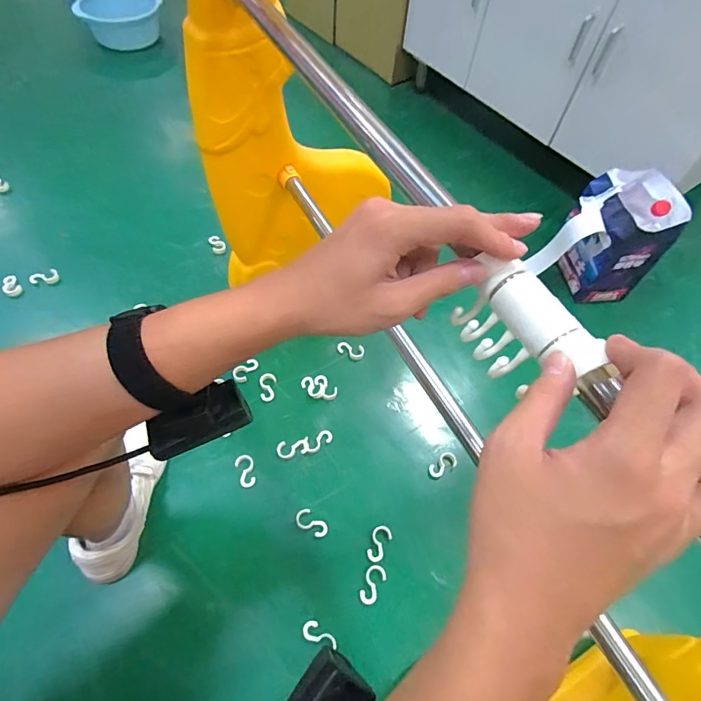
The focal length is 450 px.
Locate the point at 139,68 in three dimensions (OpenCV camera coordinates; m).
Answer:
(-0.783, -1.043, 1.676)

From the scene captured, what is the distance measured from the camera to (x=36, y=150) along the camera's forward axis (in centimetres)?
143.8

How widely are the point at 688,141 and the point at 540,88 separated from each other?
0.428 m

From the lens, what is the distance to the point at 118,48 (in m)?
1.721

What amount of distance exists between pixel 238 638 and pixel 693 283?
1.408 m

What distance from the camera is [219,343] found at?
275 millimetres

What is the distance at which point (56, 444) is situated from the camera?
0.271 m

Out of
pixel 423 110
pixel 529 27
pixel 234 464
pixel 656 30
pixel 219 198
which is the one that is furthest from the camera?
pixel 423 110

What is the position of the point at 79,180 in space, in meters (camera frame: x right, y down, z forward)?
(-0.787, -0.493, 1.315)

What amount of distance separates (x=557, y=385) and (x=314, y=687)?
0.189 m

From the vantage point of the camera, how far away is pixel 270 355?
98.7 cm

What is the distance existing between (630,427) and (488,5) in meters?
1.527

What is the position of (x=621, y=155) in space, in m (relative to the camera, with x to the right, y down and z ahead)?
(0.715, -0.514, 1.195)

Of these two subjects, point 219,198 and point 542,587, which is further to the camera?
point 219,198

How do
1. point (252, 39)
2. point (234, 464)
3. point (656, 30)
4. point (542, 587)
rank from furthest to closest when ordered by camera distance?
point (656, 30)
point (234, 464)
point (252, 39)
point (542, 587)

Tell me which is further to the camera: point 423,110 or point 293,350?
point 423,110

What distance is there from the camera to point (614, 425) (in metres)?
0.181

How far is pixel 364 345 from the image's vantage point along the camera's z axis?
39.60 inches

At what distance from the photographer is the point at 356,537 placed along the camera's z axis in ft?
2.619

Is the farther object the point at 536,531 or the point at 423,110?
the point at 423,110

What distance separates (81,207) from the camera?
1289mm

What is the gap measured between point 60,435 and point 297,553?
1.983ft

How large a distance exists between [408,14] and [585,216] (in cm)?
102.2
